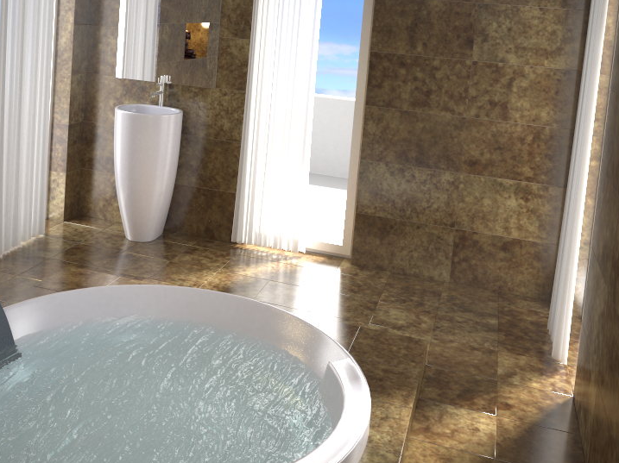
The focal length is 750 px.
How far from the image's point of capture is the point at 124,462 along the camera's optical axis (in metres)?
2.77

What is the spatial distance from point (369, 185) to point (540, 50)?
1.37 m

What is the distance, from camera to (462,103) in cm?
467

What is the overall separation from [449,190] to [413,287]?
65 cm

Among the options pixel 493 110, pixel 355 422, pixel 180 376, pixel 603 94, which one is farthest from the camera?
pixel 493 110

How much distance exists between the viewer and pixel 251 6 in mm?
4826

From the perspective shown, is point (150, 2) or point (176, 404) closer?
point (176, 404)

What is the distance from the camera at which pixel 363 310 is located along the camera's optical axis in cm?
444

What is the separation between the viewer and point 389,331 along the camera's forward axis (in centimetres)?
421

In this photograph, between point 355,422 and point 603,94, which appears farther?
point 603,94

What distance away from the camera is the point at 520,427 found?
345 centimetres

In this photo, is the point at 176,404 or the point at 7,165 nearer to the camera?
the point at 176,404

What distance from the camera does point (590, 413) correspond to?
3.23 metres

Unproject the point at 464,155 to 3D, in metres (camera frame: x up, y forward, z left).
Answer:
(0.48, 4.76, -0.97)

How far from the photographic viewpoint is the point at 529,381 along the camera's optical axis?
12.6 ft

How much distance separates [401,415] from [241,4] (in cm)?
288

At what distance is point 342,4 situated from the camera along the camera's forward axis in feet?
64.3

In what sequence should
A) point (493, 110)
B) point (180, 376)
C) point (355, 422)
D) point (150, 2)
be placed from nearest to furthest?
point (355, 422)
point (180, 376)
point (493, 110)
point (150, 2)

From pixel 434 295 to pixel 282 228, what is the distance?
42.5 inches

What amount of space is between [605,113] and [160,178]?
2.76m

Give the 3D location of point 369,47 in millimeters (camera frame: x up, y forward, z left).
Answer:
(1199, 4829, -400)

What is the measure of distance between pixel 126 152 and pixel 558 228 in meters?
2.76

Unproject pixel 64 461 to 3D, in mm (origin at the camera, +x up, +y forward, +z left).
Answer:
(-770, 2724, 842)
